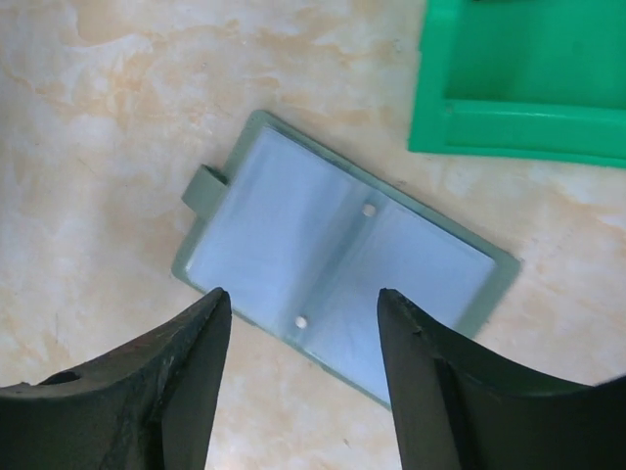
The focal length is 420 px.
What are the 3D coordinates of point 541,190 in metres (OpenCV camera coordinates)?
(0.113, -0.022, 0.206)

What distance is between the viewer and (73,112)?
0.802ft

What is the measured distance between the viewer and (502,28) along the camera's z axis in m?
0.20

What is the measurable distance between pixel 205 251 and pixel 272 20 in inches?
4.94

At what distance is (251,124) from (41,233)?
149 millimetres

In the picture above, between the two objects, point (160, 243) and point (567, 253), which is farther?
point (160, 243)

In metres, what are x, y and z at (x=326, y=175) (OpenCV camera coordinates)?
(0.007, -0.030, 0.218)

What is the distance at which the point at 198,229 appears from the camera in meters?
0.23

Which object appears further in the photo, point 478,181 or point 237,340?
point 237,340

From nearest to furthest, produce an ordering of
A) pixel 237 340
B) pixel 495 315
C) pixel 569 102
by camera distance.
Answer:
pixel 569 102, pixel 495 315, pixel 237 340

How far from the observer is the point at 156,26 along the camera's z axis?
0.23 metres

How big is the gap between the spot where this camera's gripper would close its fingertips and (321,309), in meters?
0.08

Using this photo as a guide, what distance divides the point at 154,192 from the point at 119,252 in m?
0.04

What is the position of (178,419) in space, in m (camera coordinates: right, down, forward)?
(-0.029, 0.040, 0.091)

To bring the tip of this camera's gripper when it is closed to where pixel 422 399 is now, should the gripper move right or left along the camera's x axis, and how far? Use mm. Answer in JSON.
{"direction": "right", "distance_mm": 27}

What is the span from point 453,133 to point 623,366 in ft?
0.49

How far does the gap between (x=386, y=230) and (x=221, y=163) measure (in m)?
0.10

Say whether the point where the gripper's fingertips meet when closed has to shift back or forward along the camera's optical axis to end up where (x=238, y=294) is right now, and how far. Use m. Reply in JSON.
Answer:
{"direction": "forward", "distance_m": 0.080}

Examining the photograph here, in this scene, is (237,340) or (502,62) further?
(237,340)

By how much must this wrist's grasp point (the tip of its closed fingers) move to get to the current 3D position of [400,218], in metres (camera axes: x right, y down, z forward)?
(0.047, -0.030, 0.066)

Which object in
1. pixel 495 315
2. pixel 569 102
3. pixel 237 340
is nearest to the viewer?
pixel 569 102

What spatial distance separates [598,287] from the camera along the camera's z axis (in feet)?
0.68

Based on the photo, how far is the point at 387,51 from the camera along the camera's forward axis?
0.693ft

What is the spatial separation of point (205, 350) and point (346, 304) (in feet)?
0.38

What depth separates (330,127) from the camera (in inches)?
8.68

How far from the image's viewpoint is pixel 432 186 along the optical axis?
215 millimetres

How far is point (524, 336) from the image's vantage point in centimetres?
21.6
